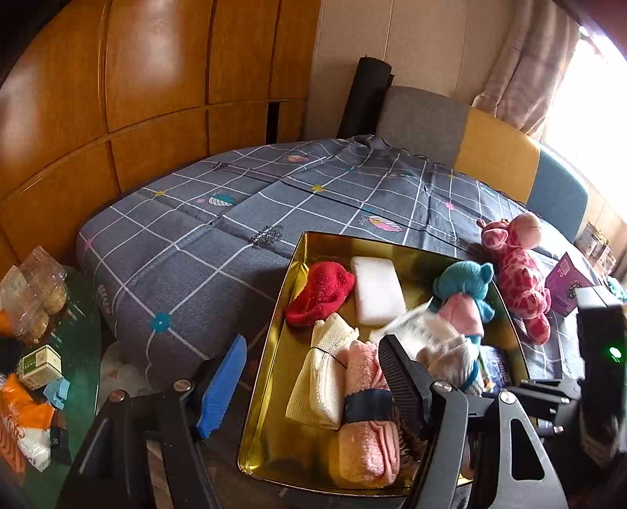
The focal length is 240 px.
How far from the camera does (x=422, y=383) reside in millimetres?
74

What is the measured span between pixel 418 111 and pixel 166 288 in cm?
108.1

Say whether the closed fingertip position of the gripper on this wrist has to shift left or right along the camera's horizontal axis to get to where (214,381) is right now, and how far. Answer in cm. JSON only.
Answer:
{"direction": "left", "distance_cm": 3.5}

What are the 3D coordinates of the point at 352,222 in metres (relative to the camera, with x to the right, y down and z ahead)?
(0.073, -0.090, 0.419)

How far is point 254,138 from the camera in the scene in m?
0.94

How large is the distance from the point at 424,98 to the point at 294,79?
0.66 meters

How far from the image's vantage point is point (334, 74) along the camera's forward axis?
39.19 inches

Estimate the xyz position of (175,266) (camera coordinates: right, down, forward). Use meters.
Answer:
(-0.188, -0.010, 0.296)

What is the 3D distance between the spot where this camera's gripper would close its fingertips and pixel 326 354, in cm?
8.1

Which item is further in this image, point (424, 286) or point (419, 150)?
point (419, 150)

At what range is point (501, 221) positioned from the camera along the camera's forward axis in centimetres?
36.9

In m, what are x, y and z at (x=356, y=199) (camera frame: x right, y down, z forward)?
(0.096, -0.157, 0.489)

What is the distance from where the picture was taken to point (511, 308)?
0.26m

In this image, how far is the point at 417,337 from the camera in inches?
8.62

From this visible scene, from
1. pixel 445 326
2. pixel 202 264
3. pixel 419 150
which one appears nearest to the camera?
pixel 445 326

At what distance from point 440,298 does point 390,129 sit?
89.7 cm

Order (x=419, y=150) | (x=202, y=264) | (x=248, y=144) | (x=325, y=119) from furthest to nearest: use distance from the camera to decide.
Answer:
1. (x=325, y=119)
2. (x=248, y=144)
3. (x=419, y=150)
4. (x=202, y=264)

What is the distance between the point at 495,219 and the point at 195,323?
30.09 inches

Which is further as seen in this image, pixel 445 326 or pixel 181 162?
pixel 181 162

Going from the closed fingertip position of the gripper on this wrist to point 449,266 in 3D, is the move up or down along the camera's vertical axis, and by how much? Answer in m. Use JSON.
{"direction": "up", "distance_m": 0.044}

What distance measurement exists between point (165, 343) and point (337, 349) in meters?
0.18

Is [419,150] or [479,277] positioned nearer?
[479,277]

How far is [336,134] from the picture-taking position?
47.98 inches

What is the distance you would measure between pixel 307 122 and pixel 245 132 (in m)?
0.53

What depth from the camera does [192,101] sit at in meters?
0.58

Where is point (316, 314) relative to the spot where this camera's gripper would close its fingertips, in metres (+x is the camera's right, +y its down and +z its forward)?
(0.005, 0.006, 0.103)

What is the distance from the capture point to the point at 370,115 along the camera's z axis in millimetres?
924
